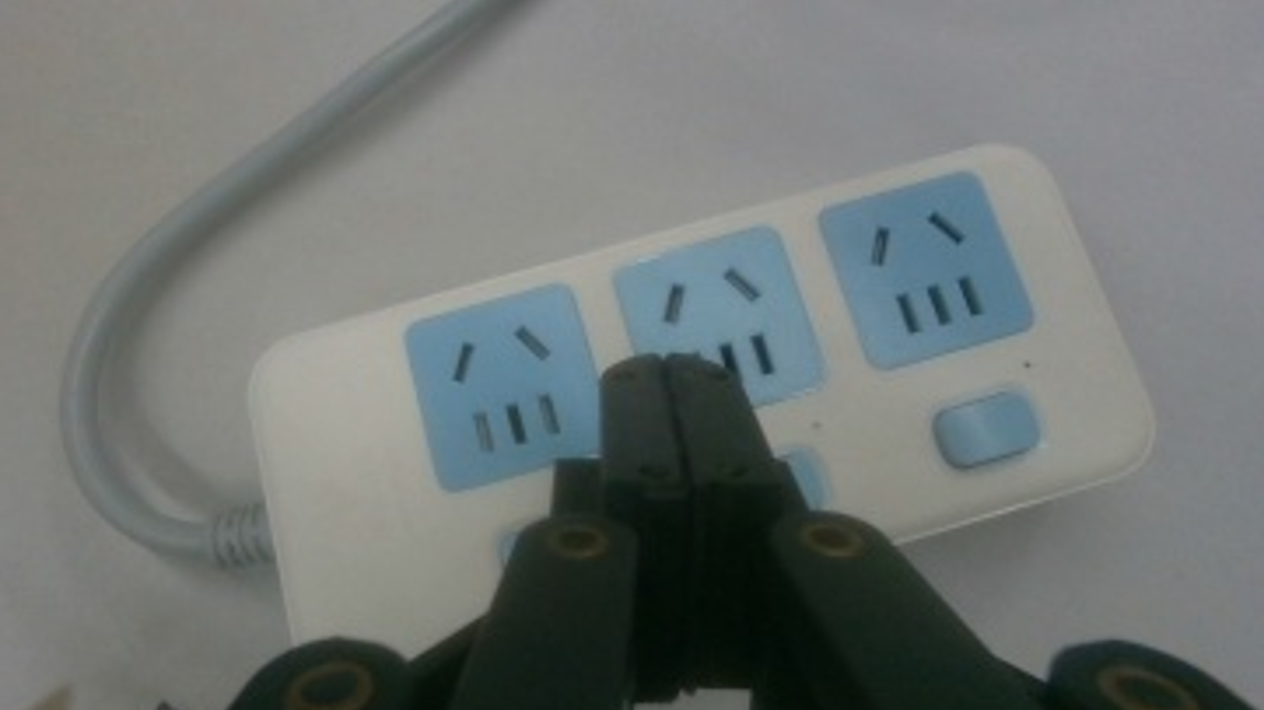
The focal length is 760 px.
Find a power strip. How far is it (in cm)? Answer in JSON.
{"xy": [891, 295], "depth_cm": 14.5}
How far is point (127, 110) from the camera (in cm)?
19.2
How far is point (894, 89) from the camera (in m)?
0.187
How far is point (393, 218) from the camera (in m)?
0.184
